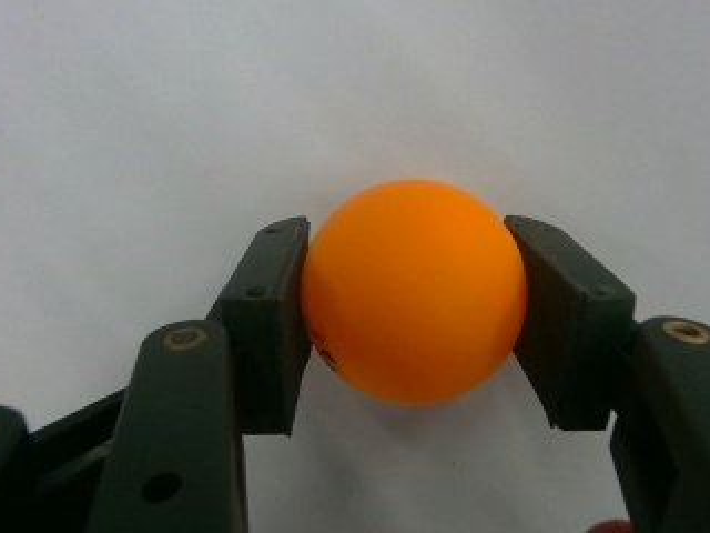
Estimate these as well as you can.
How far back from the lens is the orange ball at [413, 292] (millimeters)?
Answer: Depth: 79 mm.
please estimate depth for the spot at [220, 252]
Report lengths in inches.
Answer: Looks like 4.5 in.
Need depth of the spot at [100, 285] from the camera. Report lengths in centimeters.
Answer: The depth is 11.5 cm.
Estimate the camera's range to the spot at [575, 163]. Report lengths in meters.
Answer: 0.109 m or so.
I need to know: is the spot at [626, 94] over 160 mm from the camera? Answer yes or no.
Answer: no
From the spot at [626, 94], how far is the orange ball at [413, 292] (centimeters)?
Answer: They're about 7.5 cm apart.
